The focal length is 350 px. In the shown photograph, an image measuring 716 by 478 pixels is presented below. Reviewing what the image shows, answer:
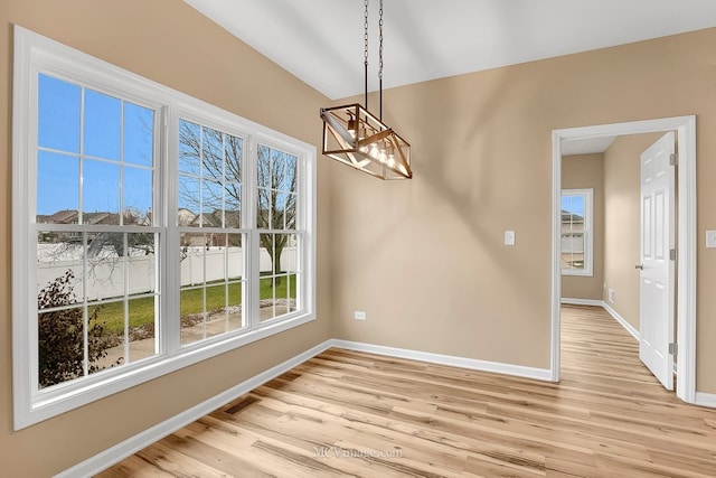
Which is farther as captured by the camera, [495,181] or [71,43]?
[495,181]

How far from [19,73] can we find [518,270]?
376cm

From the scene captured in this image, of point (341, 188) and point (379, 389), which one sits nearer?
point (379, 389)

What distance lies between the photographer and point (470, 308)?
11.7ft

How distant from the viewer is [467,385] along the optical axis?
123 inches

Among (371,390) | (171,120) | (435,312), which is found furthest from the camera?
(435,312)

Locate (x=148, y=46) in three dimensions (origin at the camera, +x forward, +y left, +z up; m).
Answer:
(2.24, 1.35, 1.24)

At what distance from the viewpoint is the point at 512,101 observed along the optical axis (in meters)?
3.38

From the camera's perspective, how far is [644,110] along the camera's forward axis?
2.93m

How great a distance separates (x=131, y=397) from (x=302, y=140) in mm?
2713

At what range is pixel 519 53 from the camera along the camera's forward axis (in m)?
3.16

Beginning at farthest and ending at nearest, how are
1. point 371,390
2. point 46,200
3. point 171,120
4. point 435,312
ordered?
point 435,312 > point 371,390 > point 171,120 > point 46,200

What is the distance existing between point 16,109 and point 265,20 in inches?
68.5

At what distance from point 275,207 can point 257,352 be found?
141 centimetres

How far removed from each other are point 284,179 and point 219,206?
0.96m

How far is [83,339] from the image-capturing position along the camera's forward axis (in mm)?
2041

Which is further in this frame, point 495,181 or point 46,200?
point 495,181

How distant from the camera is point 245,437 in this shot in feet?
7.58

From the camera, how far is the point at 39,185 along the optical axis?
6.02 feet

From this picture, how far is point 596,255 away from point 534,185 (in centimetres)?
459

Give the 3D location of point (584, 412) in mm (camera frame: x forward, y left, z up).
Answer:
(2637, -1717, -1314)

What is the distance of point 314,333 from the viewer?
397 cm

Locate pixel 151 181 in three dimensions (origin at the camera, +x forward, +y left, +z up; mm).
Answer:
(2381, 1412, 390)
